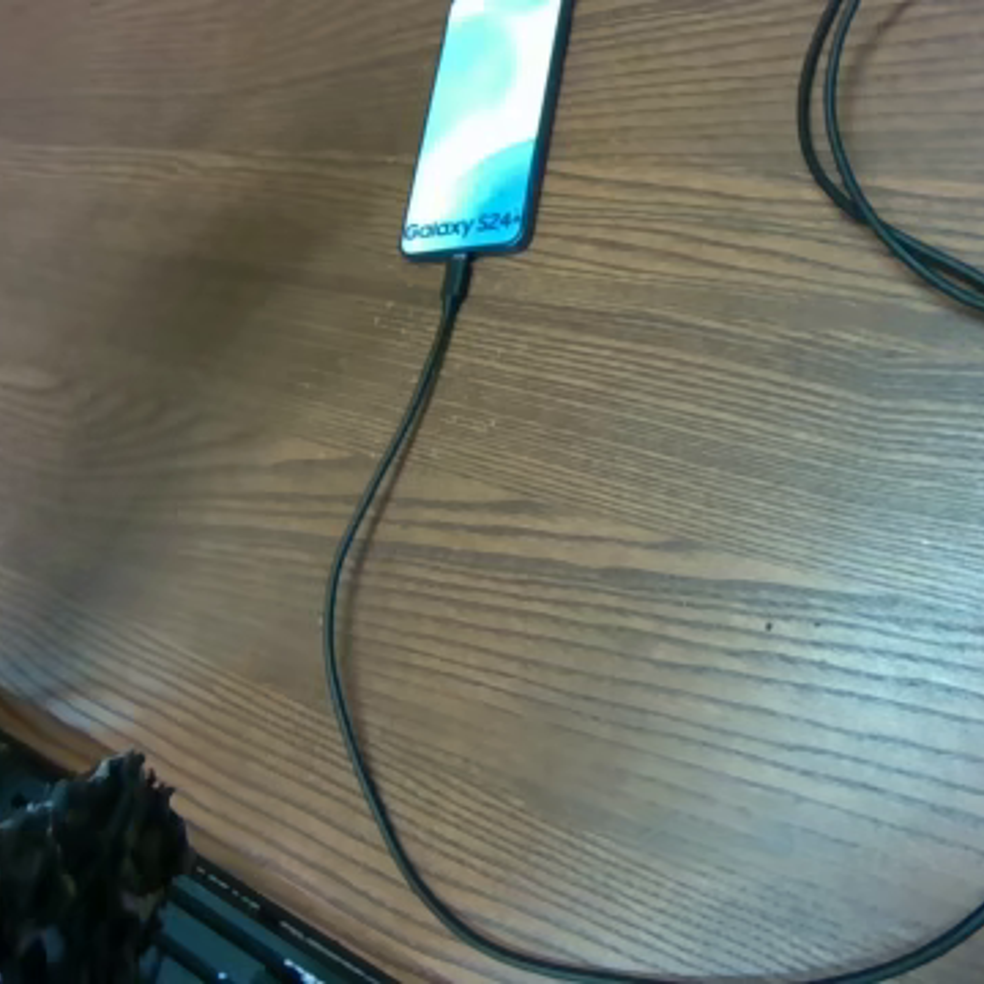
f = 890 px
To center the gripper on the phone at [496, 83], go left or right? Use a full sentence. The lateral correction needed for the phone at [496, 83] is to the left.
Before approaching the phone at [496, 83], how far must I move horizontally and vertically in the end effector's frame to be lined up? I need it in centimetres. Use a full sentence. It's 6.0 centimetres to the left and 7.2 centimetres up in the gripper's frame.
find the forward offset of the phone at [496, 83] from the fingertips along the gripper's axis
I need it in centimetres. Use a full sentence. The approach-axis offset between the TCP and the phone at [496, 83] is 42.6 centimetres.
